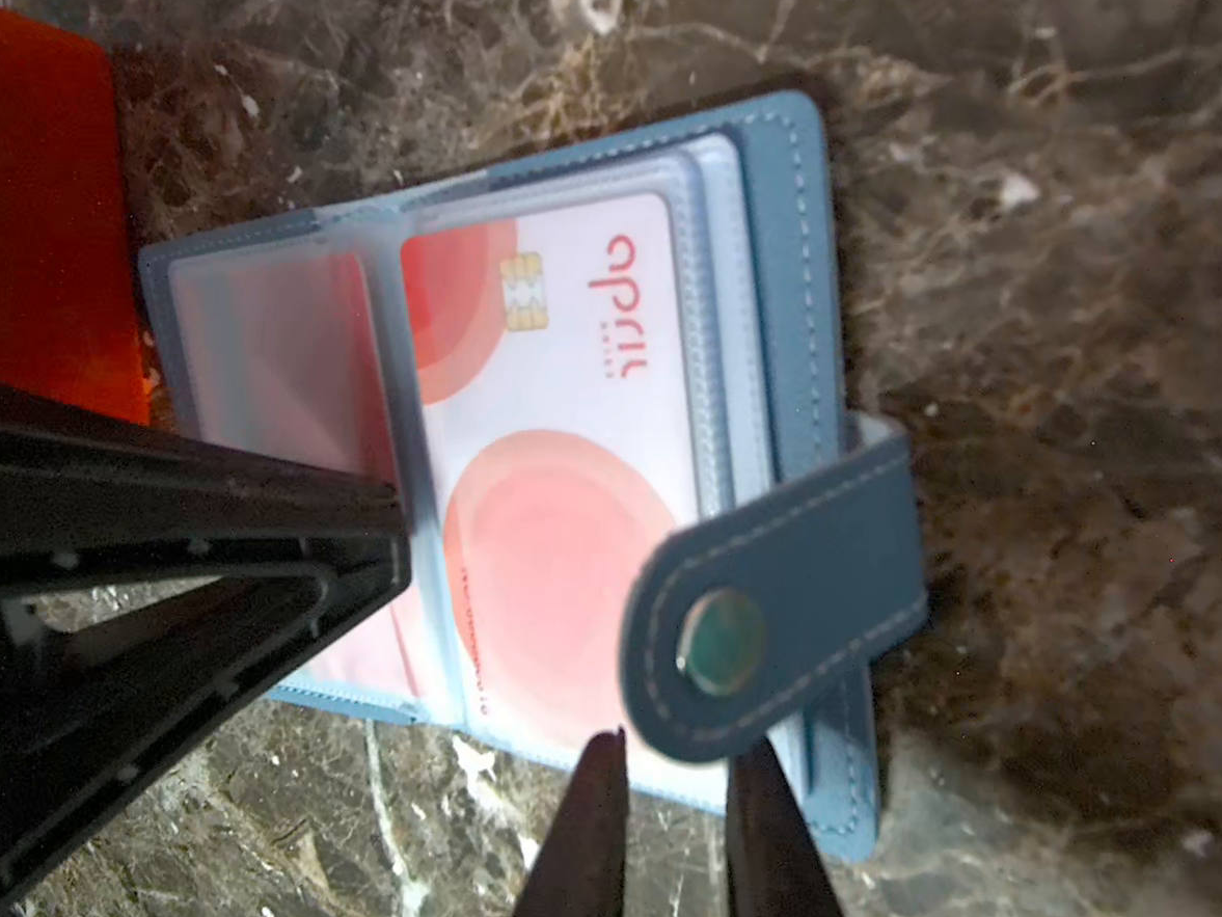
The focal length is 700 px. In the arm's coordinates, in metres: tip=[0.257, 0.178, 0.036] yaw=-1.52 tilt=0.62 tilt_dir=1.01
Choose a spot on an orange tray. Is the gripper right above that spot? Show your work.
Orange tray: pixel (17, 198)
Spot straight below the gripper: (739, 677)
Gap right in the image ≈ -0.170 m
Gap up in the image ≈ 0.080 m
Image right, in the arm's axes = (cos(yaw), sin(yaw)) = (cos(-1.52), sin(-1.52)) = (0.051, -0.999)
Image up, in the arm's axes = (-sin(yaw), cos(yaw)) = (0.999, 0.051)
Move = gap right × image right + gap up × image up = -0.170 × (0.051, -0.999) + 0.080 × (0.999, 0.051) = (0.071, 0.174) m
Target = tip + move = (0.257, 0.178) + (0.071, 0.174) = (0.328, 0.352) m
Distance to move = √(0.071² + 0.174²) = 0.188 m
Lined up (within 0.02 m)? 0.188 ≥ 0.02, so no
